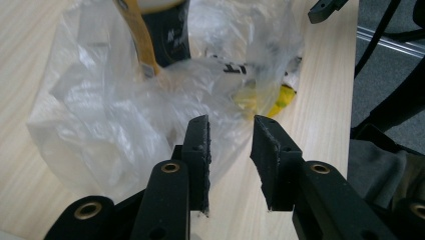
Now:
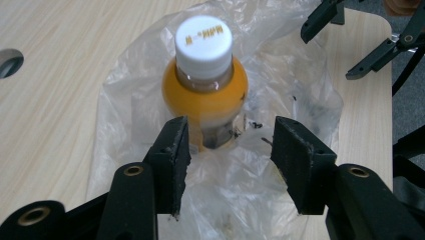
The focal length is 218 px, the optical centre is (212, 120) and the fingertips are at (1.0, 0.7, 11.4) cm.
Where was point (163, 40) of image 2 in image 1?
out of view
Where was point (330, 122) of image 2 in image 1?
[288, 52]
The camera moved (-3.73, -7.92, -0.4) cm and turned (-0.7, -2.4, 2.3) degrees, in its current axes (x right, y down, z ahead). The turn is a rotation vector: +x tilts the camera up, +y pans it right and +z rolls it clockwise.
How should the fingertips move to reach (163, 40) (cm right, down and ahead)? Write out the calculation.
Same point in image 1: out of view, so can't triangulate
Depth ≈ 25.2 cm
Right of the camera = (x - centre x) × depth / focal length = (163 - 212) × 25.2 / 218 = -5.7 cm
Down from the camera = (y - centre y) × depth / focal length = (40 - 120) × 25.2 / 218 = -9.2 cm
From the fingertips = (right, down, depth) - fingertips = (-5.7, -9.2, 25.2) - (1.0, 0.7, 11.4) = (-6.7, -9.9, 13.8) cm
Between the fingers? no
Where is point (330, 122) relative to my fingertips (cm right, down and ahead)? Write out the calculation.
Same point in image 1: (288, 52)
Lens distortion: small
Without the rotation = (288, 52) rotated by (0.7, 2.4, -2.3) degrees = (296, 45)
Shift in y = 45 - 122 = -77 px
Pixels from centre = 45 - 120 = -75 px
Depth = (focal length × move down - pixels from centre × move ahead) / shift = (218 × (-7.92) - (-75) × (-0.4)) / (-77) = (-1726.56 - 30) / (-77) = -1756.56 / (-77) = 22.8 cm
Right of the camera = (x - centre x) × depth / focal length = (330 - 212) × 22.8 / 218 = 12.3 cm
Down from the camera = (y - centre y) × depth / focal length = (122 - 120) × 22.8 / 218 = 0.2 cm
From the fingertips = (right, down, depth) - fingertips = (12.3, 0.2, 22.8) - (1.0, 0.7, 11.4) = (11.3, -0.5, 11.4) cm
Between the fingers? no
